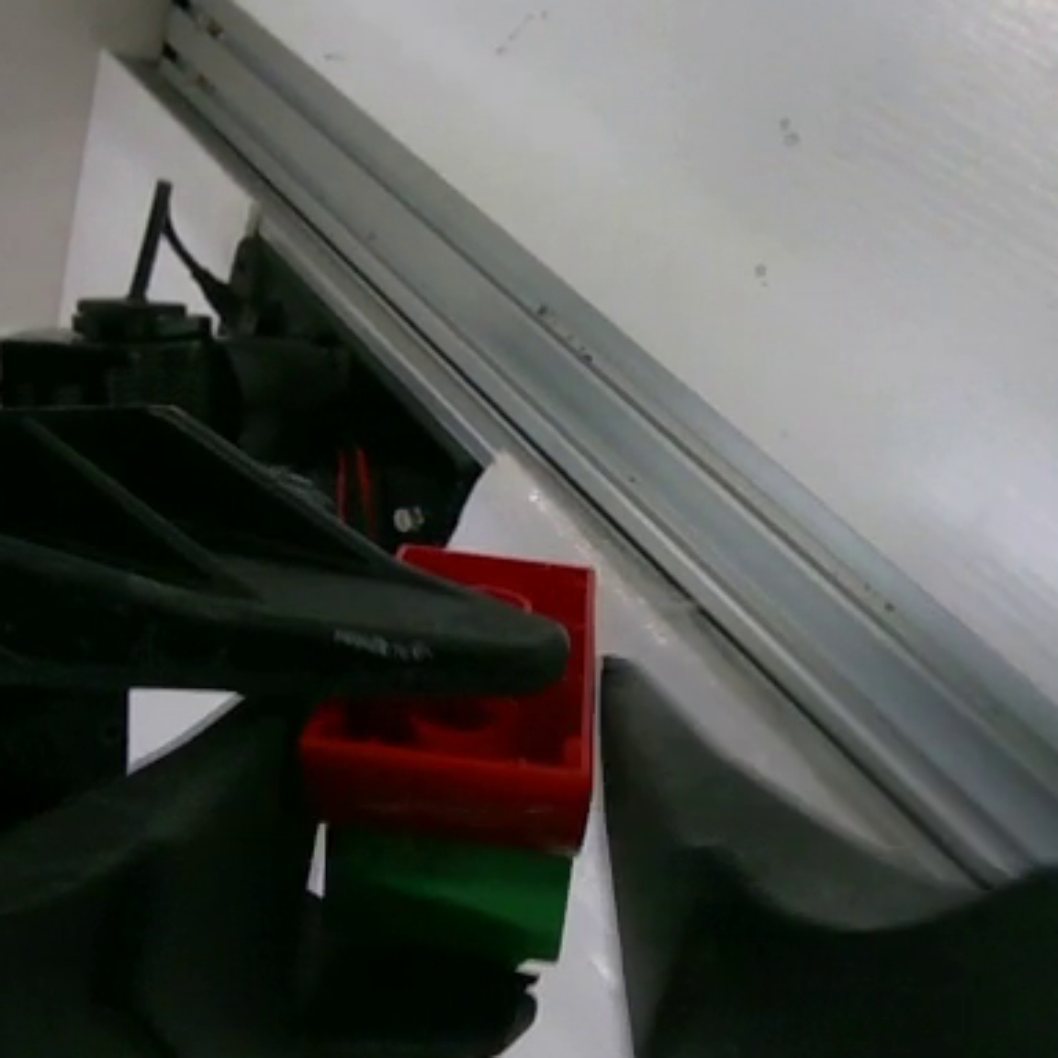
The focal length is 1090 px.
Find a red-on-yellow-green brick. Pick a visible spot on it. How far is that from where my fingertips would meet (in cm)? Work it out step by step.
Where the fingertips would meet: pixel (461, 679), depth: about 14.9 cm
Red-on-yellow-green brick: pixel (475, 899), depth: about 12.7 cm
Ahead = object depth - fingertip depth = 12.7 - 14.9 = -2.2 cm
Right of the fingertips: about 0.2 cm
Down from the fingertips: about 2.3 cm
Straight-line distance = sqrt(ahead^2 + right^2 + down^2) = sqrt((-2.2)^2 + 0.2^2 + 2.3^2) = 3.2 cm
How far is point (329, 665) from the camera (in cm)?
11.9
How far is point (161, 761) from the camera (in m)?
0.102
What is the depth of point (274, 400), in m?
0.450
